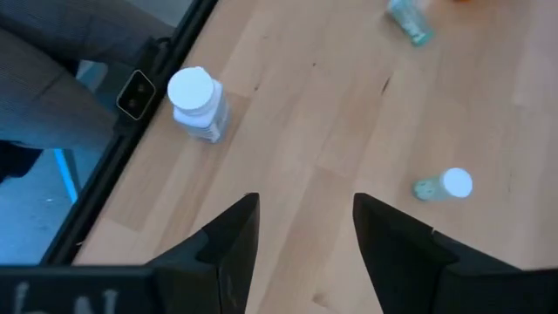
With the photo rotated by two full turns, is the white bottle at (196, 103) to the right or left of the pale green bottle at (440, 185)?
left
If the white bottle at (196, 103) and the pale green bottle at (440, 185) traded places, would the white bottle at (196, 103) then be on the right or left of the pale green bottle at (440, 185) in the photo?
right
